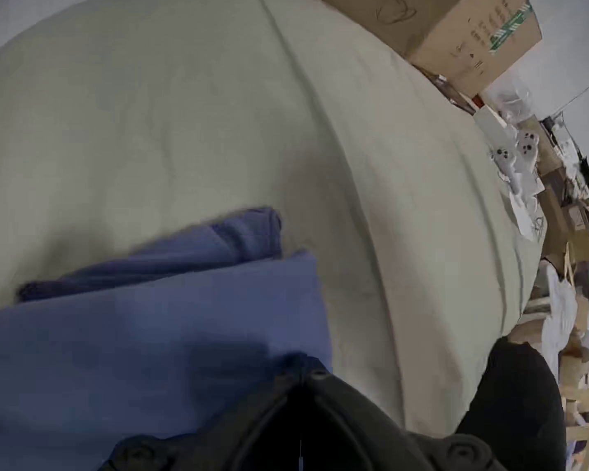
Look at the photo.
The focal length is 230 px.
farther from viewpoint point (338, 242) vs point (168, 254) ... point (338, 242)
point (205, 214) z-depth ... 12 cm
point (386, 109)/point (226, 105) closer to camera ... point (226, 105)
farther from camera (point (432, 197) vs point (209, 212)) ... point (432, 197)
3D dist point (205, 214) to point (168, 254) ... 3 cm
